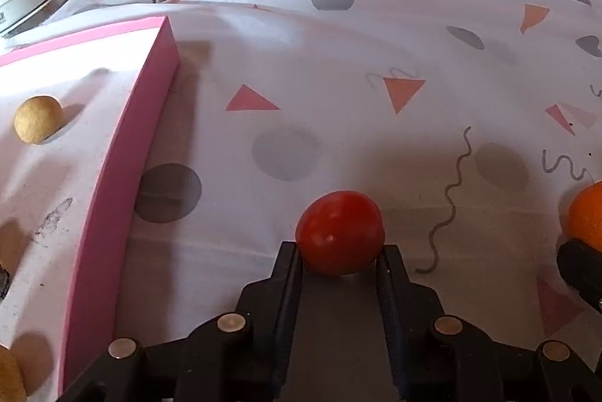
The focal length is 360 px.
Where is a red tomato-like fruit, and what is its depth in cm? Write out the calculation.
Position in the image: (338, 234)
Endpoints: (296, 241), (382, 224)
Apparent size = √((382 - 296)² + (241 - 224)²) = 88 px
Actual size ≈ 2.9 cm
Depth = focal length · actual size / apparent size = 360 · 2.9 / 88 = 11.9 cm
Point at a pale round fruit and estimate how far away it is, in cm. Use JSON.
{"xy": [37, 117], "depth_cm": 13.7}
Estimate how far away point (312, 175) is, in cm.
15.1
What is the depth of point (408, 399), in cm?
6.7
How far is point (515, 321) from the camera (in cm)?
11.3
